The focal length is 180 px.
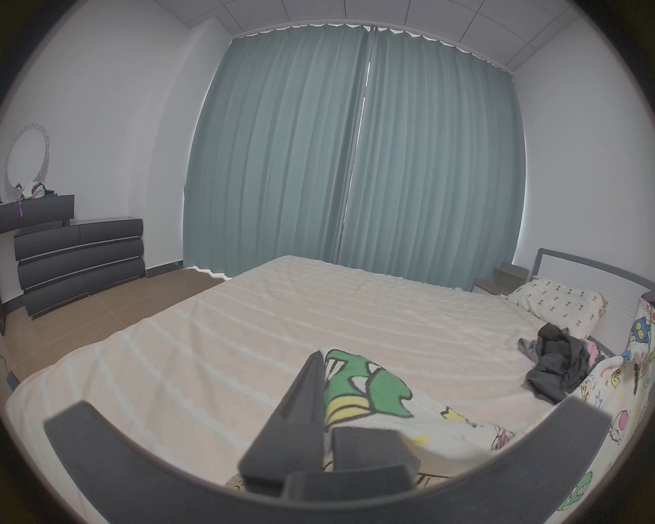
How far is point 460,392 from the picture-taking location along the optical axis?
0.246 m

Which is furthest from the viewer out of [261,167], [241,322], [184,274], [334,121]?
[184,274]

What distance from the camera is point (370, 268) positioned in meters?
1.372

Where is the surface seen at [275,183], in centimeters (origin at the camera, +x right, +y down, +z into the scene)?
(-41.8, -64.8, 135.6)

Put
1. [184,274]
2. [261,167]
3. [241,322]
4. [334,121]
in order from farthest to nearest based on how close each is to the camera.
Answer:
[184,274] > [261,167] > [334,121] > [241,322]

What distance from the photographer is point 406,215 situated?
1.259 m

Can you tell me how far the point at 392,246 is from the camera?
51.86 inches

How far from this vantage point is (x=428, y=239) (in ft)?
4.157

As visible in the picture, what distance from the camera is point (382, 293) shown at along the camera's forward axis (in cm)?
75.6

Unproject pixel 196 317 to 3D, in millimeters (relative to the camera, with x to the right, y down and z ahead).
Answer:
(-325, 140, 371)

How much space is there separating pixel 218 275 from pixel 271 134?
4.727 ft

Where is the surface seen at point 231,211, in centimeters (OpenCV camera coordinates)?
(-86.3, -45.9, 146.8)

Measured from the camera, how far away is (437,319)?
0.558 m

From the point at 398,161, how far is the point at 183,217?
84.02 inches

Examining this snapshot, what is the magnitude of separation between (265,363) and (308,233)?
46.17 inches

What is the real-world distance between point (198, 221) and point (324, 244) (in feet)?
4.363

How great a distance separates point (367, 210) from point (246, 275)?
0.979 meters

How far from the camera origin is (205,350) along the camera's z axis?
0.920 ft

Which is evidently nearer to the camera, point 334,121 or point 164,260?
point 334,121

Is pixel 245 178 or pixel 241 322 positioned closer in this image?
pixel 241 322

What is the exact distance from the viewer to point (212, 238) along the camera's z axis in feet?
5.111

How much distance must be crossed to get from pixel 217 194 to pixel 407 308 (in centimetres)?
177.6
